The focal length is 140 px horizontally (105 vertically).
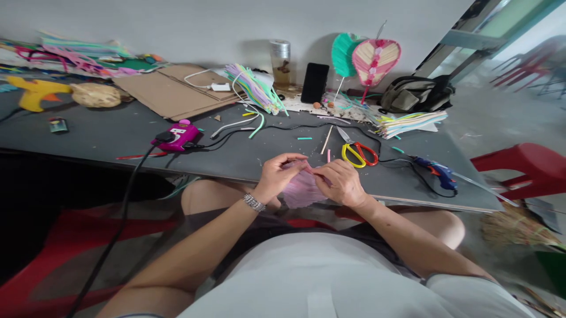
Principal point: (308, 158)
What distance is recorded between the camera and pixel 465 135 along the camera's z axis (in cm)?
171.2

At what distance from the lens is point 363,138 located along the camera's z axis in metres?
0.47

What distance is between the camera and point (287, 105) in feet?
1.74

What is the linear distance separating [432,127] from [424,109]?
9.9 centimetres

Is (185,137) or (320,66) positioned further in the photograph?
(320,66)

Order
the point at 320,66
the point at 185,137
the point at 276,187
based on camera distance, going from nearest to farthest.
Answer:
the point at 276,187 < the point at 185,137 < the point at 320,66

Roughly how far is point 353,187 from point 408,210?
0.33 metres

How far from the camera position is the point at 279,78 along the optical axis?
21.90 inches

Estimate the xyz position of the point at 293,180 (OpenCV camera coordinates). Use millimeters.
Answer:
(-33, 65, 322)

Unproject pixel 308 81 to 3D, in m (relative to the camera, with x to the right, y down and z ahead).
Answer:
(0.003, -0.363, 0.514)

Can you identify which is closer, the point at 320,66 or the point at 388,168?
the point at 388,168

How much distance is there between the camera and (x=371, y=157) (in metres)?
0.42

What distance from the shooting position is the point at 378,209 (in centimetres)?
27.0

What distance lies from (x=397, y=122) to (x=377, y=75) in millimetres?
243

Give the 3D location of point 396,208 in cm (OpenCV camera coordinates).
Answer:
(29.4, 22.0, 47.5)

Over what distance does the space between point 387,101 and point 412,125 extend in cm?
15.8

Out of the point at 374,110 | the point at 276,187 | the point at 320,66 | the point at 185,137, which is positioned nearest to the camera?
the point at 276,187

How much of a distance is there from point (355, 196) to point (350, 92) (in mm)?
564

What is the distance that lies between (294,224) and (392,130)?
516 mm

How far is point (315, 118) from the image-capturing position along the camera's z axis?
511 millimetres

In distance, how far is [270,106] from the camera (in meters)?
0.48

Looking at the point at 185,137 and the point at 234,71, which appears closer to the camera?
the point at 185,137

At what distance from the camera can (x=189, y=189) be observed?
0.34 m
